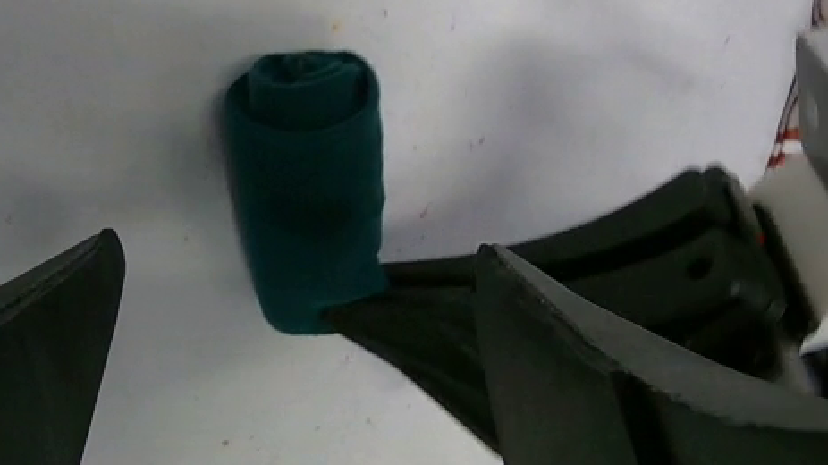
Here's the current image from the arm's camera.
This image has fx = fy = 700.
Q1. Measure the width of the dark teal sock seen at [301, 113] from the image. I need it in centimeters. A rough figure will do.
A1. 5

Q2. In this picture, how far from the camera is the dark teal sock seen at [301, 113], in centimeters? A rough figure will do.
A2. 20

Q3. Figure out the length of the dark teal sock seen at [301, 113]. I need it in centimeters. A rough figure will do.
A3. 9

